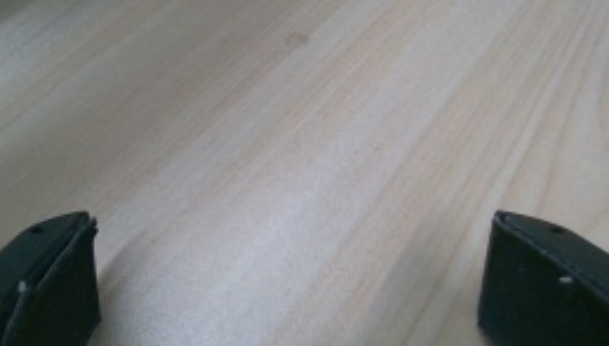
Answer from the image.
From the camera's point of view, which is nearer: the spot at (605, 95) or the spot at (29, 307)? Use a full sentence.
For the spot at (605, 95) versus the spot at (29, 307), closer to the camera is the spot at (29, 307).
what is distance of the spot at (591, 118) to the camera
(Unit: inches) Use a full sentence.
The distance between the lens and the spot at (591, 118) is 5.6 inches.
In this photo, does the spot at (398, 71) lie less than 9 inches from the point the shot was taken from? (yes/no)
yes
Compute the depth of the spot at (191, 236) in camera coordinates. (Unit: inches) Use a full sentence.
In camera coordinates, the spot at (191, 236) has a depth of 4.4 inches.
Give the depth of the spot at (111, 243) relative to the camera. (Unit: inches) Use a full sentence.
From the viewpoint of this photo, the spot at (111, 243) is 4.2 inches away.
How far off is the spot at (191, 236) from the spot at (605, 95)? (Unit: inches) Use a full sentence.
Taking depth into account, the spot at (605, 95) and the spot at (191, 236) are 4.5 inches apart.
Compute the norm of the vector from the spot at (299, 318) to the spot at (111, 243). (Unit: inches) Use a full sentence.
Going straight from the spot at (299, 318) to the spot at (111, 243) covers 1.7 inches.
Checking: how far is the spot at (299, 318) from my camera right now? (Unit: inches) Use a full sentence.
The distance from the camera to the spot at (299, 318) is 4.1 inches.
